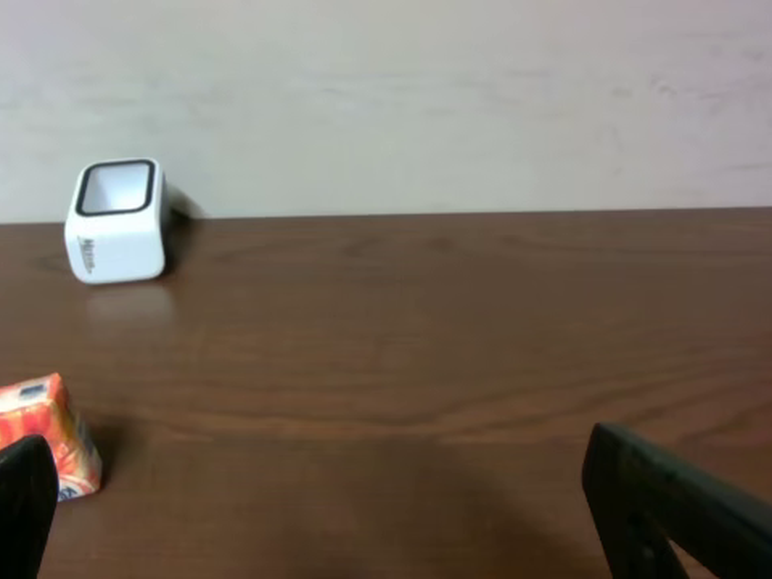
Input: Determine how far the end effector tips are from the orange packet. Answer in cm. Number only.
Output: 22.0
